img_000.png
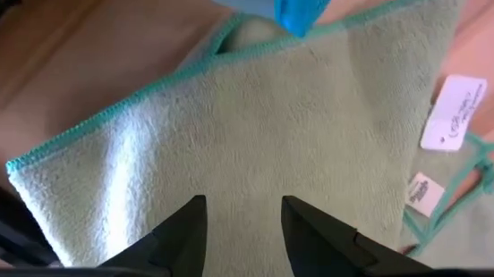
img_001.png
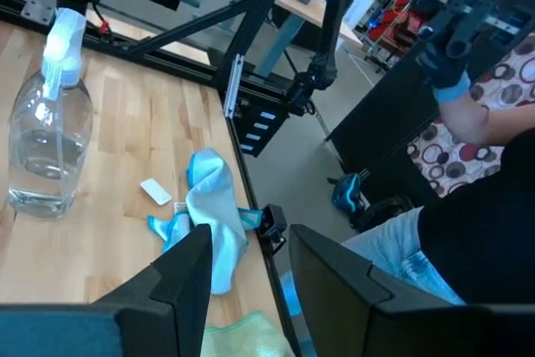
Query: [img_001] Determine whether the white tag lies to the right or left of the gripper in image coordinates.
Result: Left.
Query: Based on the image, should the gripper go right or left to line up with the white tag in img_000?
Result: Right.
